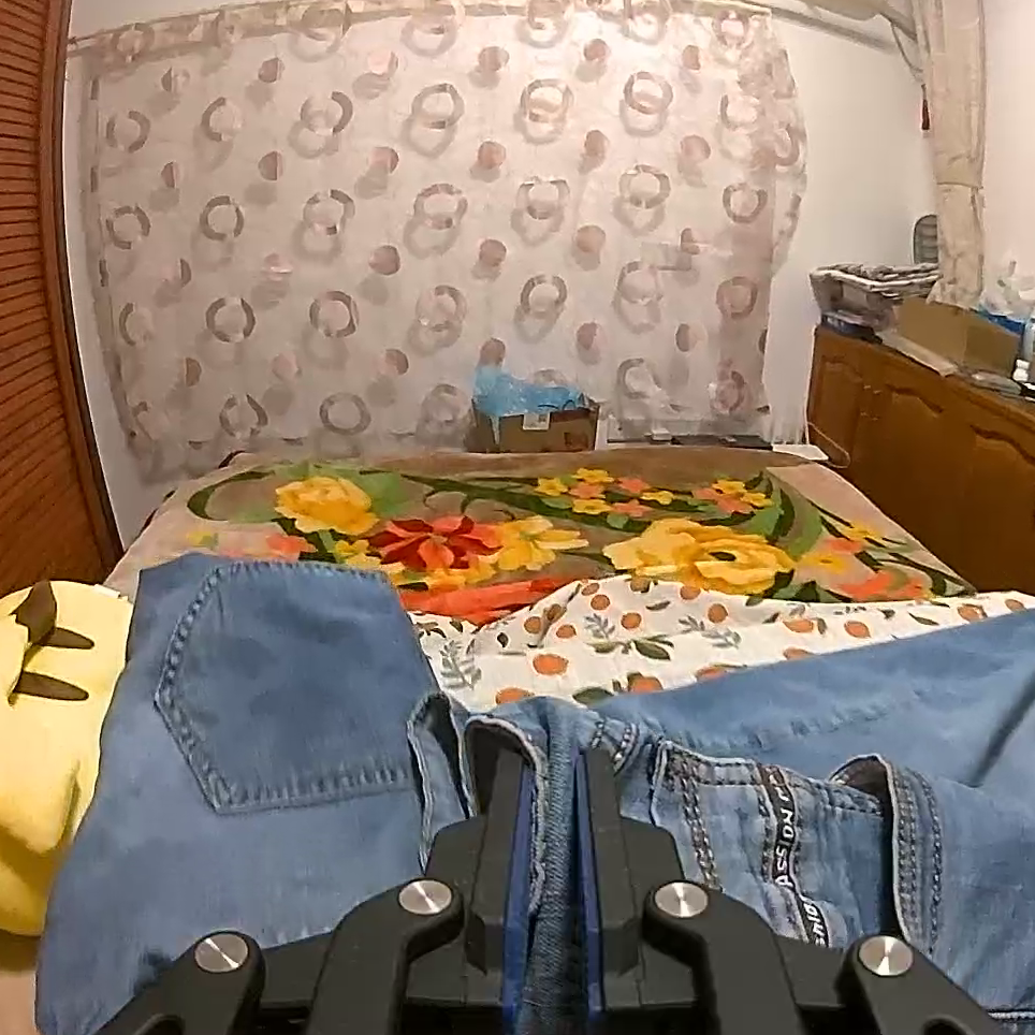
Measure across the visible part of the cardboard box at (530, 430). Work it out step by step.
True size ≈ 36.2 cm
Endpoints: (469, 432), (596, 429)
Size in the image = √((596 − 469)² + (432 − 429)²) = 127 px
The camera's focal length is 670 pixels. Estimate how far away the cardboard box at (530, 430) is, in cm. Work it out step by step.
Distance from the camera = focal length × true size ÷ size in the image = 670 × 36.2 ÷ 127 = 191.0 cm
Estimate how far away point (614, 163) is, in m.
1.61
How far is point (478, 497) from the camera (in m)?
1.18
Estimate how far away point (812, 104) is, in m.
1.56
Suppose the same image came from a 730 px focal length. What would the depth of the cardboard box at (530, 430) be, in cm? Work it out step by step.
Distance from the camera = focal length × true size ÷ size in the image = 730 × 36.2 ÷ 127 = 208.1 cm
